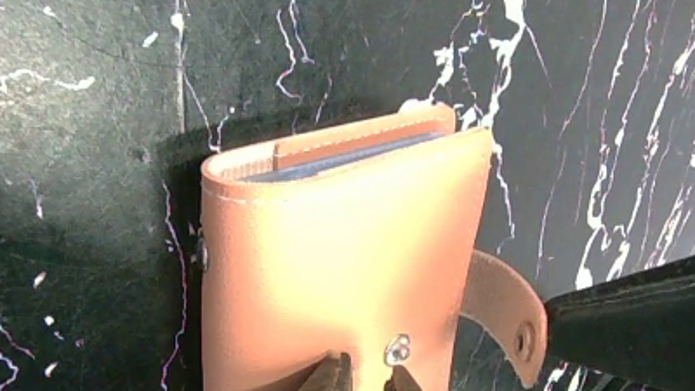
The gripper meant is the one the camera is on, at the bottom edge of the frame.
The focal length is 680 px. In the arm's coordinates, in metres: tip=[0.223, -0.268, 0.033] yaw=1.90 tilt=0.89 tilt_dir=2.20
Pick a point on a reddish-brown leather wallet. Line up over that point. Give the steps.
Reddish-brown leather wallet: pixel (339, 230)
Going straight down, the gripper lands at: (352, 371)
Offset right in the image ≈ -0.003 m
Offset up in the image ≈ 0.038 m
Image right, in the arm's axes = (cos(yaw), sin(yaw)) = (cos(1.90), sin(1.90)) = (-0.323, 0.946)
Image up, in the arm's axes = (-sin(yaw), cos(yaw)) = (-0.946, -0.323)
Move = offset right × image right + offset up × image up = -0.003 × (-0.323, 0.946) + 0.038 × (-0.946, -0.323) = (-0.035, -0.015) m
Target = tip + move = (0.223, -0.268) + (-0.035, -0.015) = (0.188, -0.283) m
Length of the move = √((-0.035)² + (-0.015)²) = 0.038 m
Lined up to begin with (within 0.02 m)? 0.038 ≥ 0.02, so no
